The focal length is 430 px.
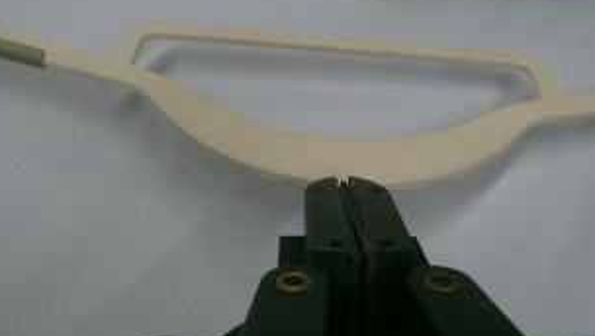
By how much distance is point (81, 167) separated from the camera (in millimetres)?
148

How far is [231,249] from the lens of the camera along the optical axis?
0.448 ft

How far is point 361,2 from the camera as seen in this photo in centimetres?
18.8

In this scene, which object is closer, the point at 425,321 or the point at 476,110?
the point at 425,321

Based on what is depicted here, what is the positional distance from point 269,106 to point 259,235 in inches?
2.10

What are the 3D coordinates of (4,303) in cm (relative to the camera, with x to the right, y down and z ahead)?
(-8.9, 4.1, 12.7)

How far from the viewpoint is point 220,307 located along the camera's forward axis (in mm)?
127

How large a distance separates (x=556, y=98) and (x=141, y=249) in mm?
151

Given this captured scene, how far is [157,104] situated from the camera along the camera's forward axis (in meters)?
0.127

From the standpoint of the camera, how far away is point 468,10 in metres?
0.188

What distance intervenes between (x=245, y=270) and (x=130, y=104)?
75 mm

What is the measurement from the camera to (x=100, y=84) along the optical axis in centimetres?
16.2

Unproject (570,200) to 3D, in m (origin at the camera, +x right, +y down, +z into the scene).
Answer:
(0.095, 0.011, 0.146)

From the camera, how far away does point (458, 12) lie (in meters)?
0.187

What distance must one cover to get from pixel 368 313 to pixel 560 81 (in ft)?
0.480

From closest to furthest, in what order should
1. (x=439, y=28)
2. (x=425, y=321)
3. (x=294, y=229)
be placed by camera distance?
(x=425, y=321), (x=294, y=229), (x=439, y=28)

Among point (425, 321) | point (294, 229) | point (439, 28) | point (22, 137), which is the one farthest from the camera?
point (439, 28)

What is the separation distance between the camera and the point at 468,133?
0.426 ft

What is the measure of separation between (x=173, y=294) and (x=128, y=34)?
110 millimetres

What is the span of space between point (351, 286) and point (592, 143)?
0.130 meters

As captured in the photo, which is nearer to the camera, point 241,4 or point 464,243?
point 464,243

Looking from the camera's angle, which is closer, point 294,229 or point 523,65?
point 294,229

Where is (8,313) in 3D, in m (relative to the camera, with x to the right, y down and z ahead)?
(-0.087, 0.044, 0.125)
